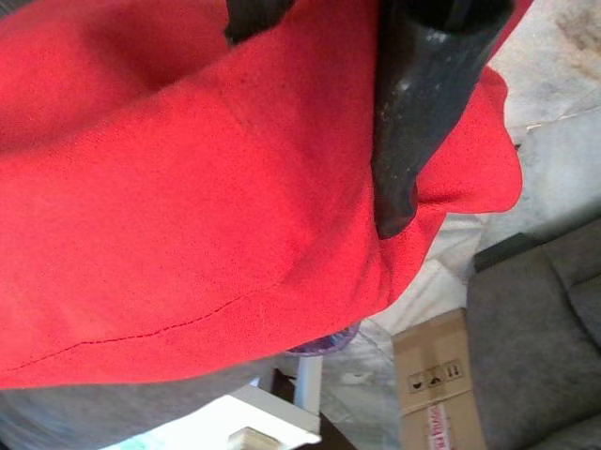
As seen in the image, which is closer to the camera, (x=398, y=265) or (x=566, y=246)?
(x=398, y=265)

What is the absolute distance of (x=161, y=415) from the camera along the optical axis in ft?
1.362

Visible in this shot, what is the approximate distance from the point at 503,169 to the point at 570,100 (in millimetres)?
763

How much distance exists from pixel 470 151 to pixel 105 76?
0.087m

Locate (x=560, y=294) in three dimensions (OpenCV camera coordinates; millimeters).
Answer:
(480, 124, 681)

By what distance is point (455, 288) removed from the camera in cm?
98.2

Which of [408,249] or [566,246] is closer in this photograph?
[408,249]

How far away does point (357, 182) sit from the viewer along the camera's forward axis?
0.062 metres

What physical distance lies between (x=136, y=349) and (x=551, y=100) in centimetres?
82.7

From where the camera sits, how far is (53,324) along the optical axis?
0.257 feet

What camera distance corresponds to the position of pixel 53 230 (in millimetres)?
62

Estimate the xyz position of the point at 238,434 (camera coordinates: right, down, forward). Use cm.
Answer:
(-15.5, 50.0, 88.8)

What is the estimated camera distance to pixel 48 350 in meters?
0.086

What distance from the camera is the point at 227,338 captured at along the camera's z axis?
0.082 m

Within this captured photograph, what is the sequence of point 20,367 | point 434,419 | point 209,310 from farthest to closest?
point 434,419
point 20,367
point 209,310

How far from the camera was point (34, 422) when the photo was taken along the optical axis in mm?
505

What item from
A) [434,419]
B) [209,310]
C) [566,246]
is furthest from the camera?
[434,419]

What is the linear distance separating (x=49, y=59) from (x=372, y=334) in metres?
1.154

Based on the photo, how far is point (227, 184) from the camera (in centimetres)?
5.4

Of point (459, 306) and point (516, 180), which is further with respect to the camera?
point (459, 306)

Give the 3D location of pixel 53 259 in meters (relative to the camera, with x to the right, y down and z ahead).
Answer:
(-0.045, 0.006, 0.066)

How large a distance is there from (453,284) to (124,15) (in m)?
1.014
